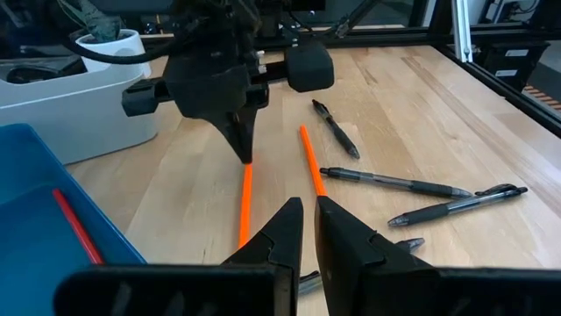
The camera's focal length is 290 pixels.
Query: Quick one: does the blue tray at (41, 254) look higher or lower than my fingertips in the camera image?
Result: In the camera image, the blue tray at (41, 254) appears lower than the fingertips.
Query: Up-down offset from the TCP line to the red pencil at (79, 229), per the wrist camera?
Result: Jog 81 mm down.
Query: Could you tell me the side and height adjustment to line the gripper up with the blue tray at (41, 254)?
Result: 205 mm left and 93 mm down, then it's aligned.
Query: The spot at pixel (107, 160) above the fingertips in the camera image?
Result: Yes.
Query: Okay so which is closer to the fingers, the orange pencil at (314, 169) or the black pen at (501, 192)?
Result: It's the orange pencil that's closer.
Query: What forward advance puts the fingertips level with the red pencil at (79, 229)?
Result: I'd say 107 mm.
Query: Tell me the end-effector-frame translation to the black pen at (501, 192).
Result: Using the gripper's own axes, the move from the fingertips to the black pen at (501, 192) is 188 mm right, 59 mm down and 135 mm forward.
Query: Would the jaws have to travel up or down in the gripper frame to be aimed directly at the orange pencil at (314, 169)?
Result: In the gripper's frame, the vertical direction toward the orange pencil at (314, 169) is down.
